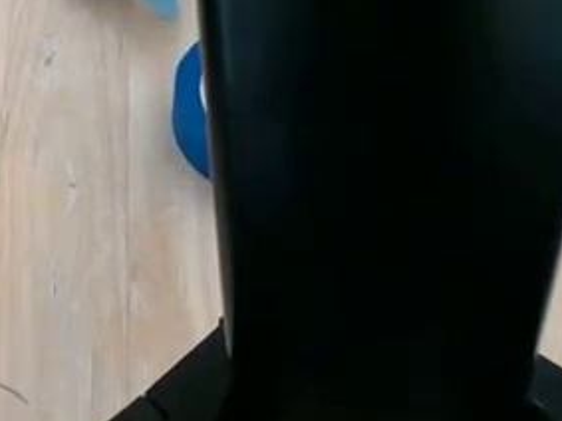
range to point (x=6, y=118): 24.7 centimeters
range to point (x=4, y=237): 22.9 centimeters
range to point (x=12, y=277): 22.4 centimeters
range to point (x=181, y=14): 28.2 centimeters
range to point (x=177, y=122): 24.5 centimeters
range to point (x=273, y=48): 5.2 centimeters
